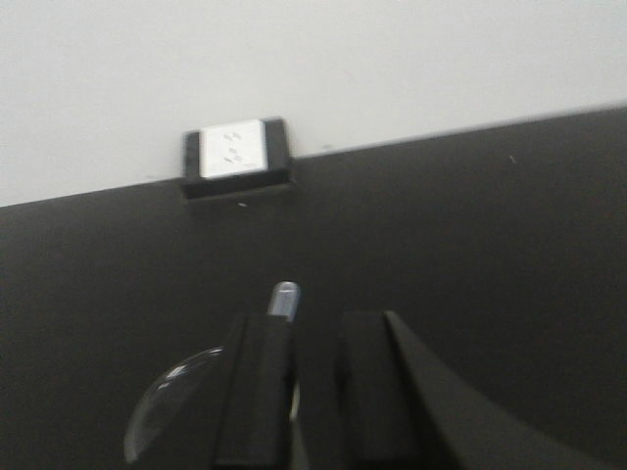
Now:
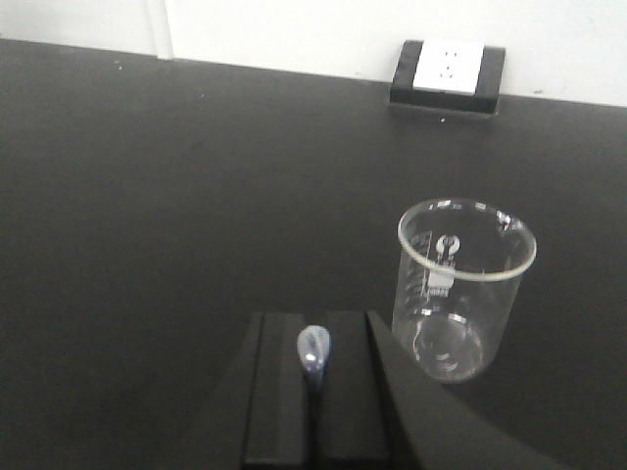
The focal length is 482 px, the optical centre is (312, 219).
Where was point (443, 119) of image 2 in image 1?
[243, 204]
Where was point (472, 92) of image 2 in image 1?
[263, 167]
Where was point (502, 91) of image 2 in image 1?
[294, 155]
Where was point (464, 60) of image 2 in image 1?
[247, 139]
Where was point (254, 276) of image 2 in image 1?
out of view
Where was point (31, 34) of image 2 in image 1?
out of view
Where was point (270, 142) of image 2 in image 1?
[49, 295]
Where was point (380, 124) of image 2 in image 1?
[178, 230]
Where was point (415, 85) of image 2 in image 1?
[206, 176]
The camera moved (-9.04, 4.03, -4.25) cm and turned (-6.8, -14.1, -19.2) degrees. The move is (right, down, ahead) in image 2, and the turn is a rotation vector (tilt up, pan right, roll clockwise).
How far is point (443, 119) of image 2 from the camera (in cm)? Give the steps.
Match in image 1: (243, 204)
Lens distortion: small
With the camera's turn undone = (243, 204) rotated by (6.8, 14.1, 19.2) degrees = (379, 145)
Disparity in x = 379 - 443 = -64 px
Pixels from centre = 379 - 312 = 67 px
Depth = (focal length × move right - pixels from centre × move ahead) / disparity = (482 × (-9.04) - 67 × (-4.25)) / (-64) = (-4357.28 - (-284.75)) / (-64) = -4072.53 / (-64) = 63.6 cm
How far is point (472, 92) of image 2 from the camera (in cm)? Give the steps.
Match in image 1: (263, 167)
Lens distortion: small
With the camera's turn undone = (263, 167) rotated by (6.8, 14.1, 19.2) degrees = (411, 114)
Disparity in x = 411 - 472 = -61 px
Pixels from centre = 411 - 312 = 99 px
Depth = (focal length × move right - pixels from centre × move ahead) / disparity = (482 × (-9.04) - 99 × (-4.25)) / (-61) = (-4357.28 - (-420.75)) / (-61) = -3936.53 / (-61) = 64.5 cm
